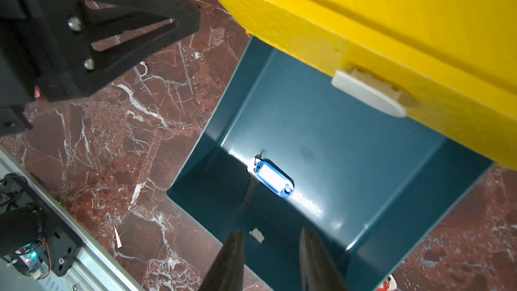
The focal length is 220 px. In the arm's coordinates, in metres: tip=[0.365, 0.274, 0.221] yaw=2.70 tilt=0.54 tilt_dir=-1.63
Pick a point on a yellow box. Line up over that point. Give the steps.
Yellow box: at (450, 6)
Going straight down, the gripper lands at: (301, 171)
Offset right in the image ≈ 0.063 m
Offset up in the image ≈ 0.084 m
Image right, in the arm's axes = (cos(yaw), sin(yaw)) = (cos(2.70), sin(2.70)) = (-0.904, 0.427)
Image up, in the arm's axes = (-sin(yaw), cos(yaw)) = (-0.427, -0.904)
Move = offset right × image right + offset up × image up = 0.063 × (-0.904, 0.427) + 0.084 × (-0.427, -0.904) = (-0.093, -0.049) m
Target = tip + move = (0.365, 0.274) + (-0.093, -0.049) = (0.272, 0.225) m
Distance to move = √((-0.093)² + (-0.049)²) = 0.105 m
Already lined up (within 0.02 m)? 0.105 ≥ 0.02, so no
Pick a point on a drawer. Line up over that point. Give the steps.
Drawer: at (365, 164)
Going straight down, the gripper lands at: (301, 171)
Offset right in the image ≈ 0.065 m
Offset up in the image ≈ 0.010 m
Image right, in the arm's axes = (cos(yaw), sin(yaw)) = (cos(2.70), sin(2.70)) = (-0.904, 0.427)
Image up, in the arm's axes = (-sin(yaw), cos(yaw)) = (-0.427, -0.904)
Move = offset right × image right + offset up × image up = 0.065 × (-0.904, 0.427) + 0.010 × (-0.427, -0.904) = (-0.063, 0.019) m
Target = tip + move = (0.365, 0.274) + (-0.063, 0.019) = (0.302, 0.293) m
Distance to move = √((-0.063)² + 0.019²) = 0.066 m
Already lined up (within 0.02 m)? 0.066 ≥ 0.02, so no
